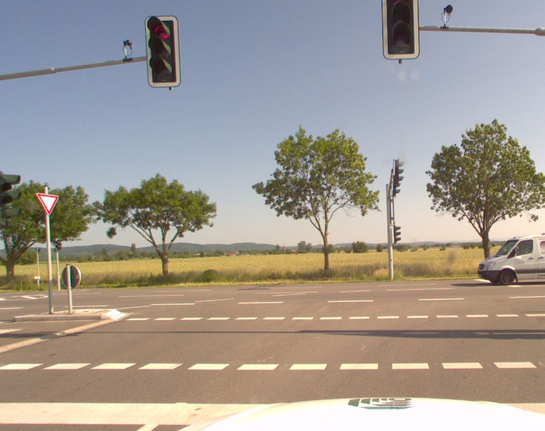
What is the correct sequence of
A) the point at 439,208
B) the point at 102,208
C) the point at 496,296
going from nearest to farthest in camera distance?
the point at 496,296 → the point at 439,208 → the point at 102,208

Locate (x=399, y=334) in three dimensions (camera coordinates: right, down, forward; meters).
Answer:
(2.31, 2.13, 6.61)

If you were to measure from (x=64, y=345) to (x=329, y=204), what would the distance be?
92.2ft

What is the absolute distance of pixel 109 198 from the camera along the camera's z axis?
1409 inches

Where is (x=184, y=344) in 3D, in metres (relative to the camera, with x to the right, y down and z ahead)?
(-1.43, 2.21, 7.17)

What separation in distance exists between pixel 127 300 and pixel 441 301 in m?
12.3

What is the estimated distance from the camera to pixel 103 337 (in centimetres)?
844

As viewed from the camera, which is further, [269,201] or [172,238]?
[172,238]

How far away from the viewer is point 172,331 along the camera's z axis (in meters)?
8.54

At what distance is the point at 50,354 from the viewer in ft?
23.3

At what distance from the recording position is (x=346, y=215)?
1267 inches

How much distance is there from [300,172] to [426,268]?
43.8 ft

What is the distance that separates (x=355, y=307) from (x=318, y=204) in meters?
27.1

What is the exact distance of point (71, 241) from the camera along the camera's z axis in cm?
4382

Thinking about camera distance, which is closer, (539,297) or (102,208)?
(539,297)

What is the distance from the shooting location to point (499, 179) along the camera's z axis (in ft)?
102

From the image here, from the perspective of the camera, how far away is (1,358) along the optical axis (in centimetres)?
708

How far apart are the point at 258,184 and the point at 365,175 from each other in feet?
27.9

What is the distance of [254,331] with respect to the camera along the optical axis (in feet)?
26.2

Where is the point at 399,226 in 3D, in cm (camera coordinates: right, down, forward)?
(816, 62, 2385)

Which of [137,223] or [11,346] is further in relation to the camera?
[137,223]

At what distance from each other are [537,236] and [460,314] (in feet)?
34.2

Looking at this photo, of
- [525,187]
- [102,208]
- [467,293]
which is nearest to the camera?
[467,293]
